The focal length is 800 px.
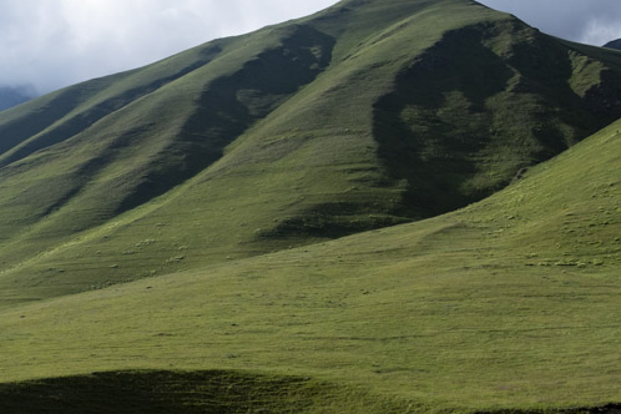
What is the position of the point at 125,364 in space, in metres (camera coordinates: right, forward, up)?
(-15.48, 65.29, -13.26)

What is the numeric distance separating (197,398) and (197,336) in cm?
1913

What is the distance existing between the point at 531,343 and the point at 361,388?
63.3 feet

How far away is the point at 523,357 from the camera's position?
218ft

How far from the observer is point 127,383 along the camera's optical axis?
201ft

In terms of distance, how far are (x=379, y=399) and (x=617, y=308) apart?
34894mm

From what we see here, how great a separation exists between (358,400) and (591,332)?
86.3 feet

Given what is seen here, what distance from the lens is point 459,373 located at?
209 feet

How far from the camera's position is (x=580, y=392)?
54.2m

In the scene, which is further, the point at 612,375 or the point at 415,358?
the point at 415,358

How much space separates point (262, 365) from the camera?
65.9 meters

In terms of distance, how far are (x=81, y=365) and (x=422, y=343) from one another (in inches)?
1212

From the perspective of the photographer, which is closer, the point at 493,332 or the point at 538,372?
the point at 538,372

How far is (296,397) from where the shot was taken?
2357 inches

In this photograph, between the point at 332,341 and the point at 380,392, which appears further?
the point at 332,341

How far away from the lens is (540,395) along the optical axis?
54352 mm

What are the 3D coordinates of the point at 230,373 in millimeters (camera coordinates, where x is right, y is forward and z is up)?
(-6529, 63504, -13557)

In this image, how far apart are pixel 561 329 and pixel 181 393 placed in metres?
35.8

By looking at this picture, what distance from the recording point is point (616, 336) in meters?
69.7

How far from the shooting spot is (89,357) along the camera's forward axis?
70.1 metres

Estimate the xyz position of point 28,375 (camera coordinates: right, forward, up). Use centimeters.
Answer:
(-2268, 6243, -1363)
